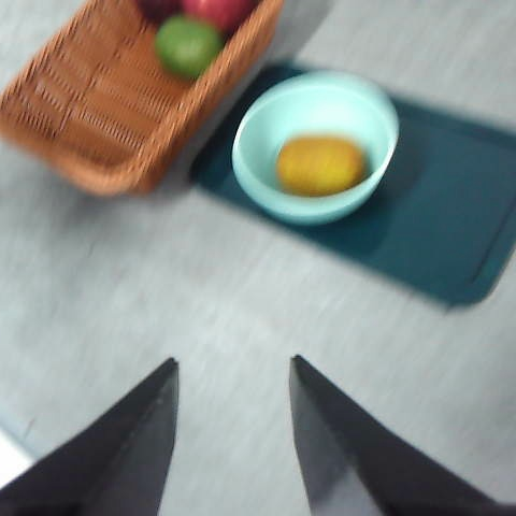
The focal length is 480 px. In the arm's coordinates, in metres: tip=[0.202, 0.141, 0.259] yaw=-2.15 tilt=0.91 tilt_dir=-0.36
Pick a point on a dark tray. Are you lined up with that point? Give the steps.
Dark tray: pixel (440, 226)
Spot straight below the gripper: (329, 470)
Offset right in the picture ~ 0.100 m
Offset up in the picture ~ 0.168 m
Picture right, in the arm's axes = (cos(yaw), sin(yaw)) = (cos(-2.15), sin(-2.15)) = (-0.547, -0.837)
Picture up, in the arm's axes = (-sin(yaw), cos(yaw)) = (0.837, -0.547)
Move = offset right * picture right + offset up * picture up = 0.100 * (-0.547, -0.837) + 0.168 * (0.837, -0.547) = (0.086, -0.176) m
New position = tip + move = (0.202, 0.141) + (0.086, -0.176) = (0.288, -0.035) m
Distance to move = sqrt(0.086**2 + (-0.176)**2) = 0.196 m
Lined up (within 0.02 m)? 0.196 >= 0.02, so no
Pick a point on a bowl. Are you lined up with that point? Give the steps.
Bowl: pixel (317, 102)
Spot straight below the gripper: (329, 470)
Offset right in the picture ~ 0.021 m (measured in the arm's xy plane; from this camera angle, the point appears left of the landing spot)
Offset up in the picture ~ 0.278 m
Picture right, in the arm's axes = (cos(yaw), sin(yaw)) = (cos(-2.15), sin(-2.15)) = (-0.547, -0.837)
Picture up, in the arm's axes = (-sin(yaw), cos(yaw)) = (0.837, -0.547)
Move = offset right * picture right + offset up * picture up = 0.021 * (-0.547, -0.837) + 0.278 * (0.837, -0.547) = (0.221, -0.170) m
New position = tip + move = (0.202, 0.141) + (0.221, -0.170) = (0.423, -0.029) m
Distance to move = sqrt(0.221**2 + (-0.170)**2) = 0.279 m
Lined up (within 0.02 m)? 0.279 >= 0.02, so no
